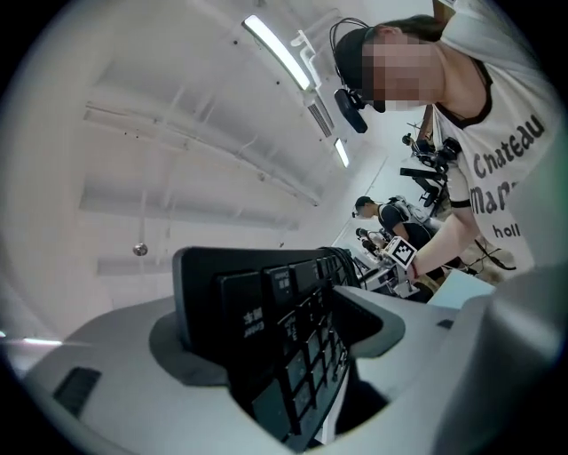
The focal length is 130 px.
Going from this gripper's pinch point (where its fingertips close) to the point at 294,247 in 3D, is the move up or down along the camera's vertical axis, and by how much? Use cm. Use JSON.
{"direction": "down", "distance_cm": 82.1}

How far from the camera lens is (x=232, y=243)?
3.16m

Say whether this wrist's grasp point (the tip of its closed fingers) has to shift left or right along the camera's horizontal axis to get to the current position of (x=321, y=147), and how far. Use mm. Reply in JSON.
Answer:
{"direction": "right", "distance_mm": 956}

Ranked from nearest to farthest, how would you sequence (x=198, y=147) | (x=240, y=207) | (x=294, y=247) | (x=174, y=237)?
(x=198, y=147)
(x=174, y=237)
(x=240, y=207)
(x=294, y=247)

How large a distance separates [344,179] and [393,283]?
4321 millimetres

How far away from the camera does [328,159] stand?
11.251ft

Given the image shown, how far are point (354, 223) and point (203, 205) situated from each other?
4.10 meters

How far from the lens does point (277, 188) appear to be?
121.64 inches

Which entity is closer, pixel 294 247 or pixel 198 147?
pixel 198 147

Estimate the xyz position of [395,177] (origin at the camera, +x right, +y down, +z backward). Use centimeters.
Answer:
(316.5, -132.5, -297.4)

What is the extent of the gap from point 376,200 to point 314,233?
2.24m

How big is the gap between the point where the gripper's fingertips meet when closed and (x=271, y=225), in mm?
3669

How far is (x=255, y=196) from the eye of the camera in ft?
9.22

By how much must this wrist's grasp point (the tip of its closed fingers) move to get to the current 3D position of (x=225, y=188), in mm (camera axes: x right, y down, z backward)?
(-1026, -692, -2134)

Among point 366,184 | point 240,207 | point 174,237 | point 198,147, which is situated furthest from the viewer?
point 366,184

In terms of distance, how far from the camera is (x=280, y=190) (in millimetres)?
3201

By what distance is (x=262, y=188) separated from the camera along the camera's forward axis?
280.4 cm

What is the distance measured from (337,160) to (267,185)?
2356 millimetres

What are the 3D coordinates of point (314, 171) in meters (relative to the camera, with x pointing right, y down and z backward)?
(0.866, -1.424, -3.425)

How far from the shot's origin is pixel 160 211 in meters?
1.62

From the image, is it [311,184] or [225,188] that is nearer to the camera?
[225,188]

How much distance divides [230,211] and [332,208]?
10.342 feet

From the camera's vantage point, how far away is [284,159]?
2574 millimetres

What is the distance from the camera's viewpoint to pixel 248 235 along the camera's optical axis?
11.212 ft

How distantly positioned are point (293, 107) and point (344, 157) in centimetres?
181.5

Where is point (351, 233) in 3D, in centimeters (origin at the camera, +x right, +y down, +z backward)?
(223.4, 28.7, -401.5)
